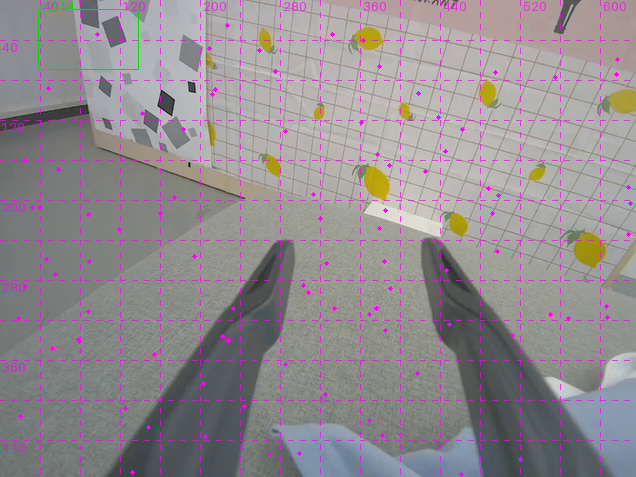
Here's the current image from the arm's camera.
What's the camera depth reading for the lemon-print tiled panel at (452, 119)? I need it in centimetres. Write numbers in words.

Seventy-six centimetres

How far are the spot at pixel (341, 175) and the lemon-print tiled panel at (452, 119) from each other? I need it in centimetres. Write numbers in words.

Thirty-five centimetres

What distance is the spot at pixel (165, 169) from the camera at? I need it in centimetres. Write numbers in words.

One hundred twenty-five centimetres

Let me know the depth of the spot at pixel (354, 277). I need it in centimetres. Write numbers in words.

Thirty-two centimetres

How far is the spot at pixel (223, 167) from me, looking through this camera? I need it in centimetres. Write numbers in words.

One hundred thirteen centimetres

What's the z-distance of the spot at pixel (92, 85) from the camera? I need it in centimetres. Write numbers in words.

One hundred seventeen centimetres

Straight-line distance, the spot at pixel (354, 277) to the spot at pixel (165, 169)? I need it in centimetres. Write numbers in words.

One hundred sixteen centimetres

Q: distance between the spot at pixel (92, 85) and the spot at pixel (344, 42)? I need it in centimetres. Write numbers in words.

Ninety-six centimetres

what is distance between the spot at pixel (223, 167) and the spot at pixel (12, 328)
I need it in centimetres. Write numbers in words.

Sixty-nine centimetres

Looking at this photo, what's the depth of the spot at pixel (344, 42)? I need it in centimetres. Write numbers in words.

Seventy-eight centimetres

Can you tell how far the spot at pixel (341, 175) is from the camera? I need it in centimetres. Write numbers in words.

Ninety-six centimetres

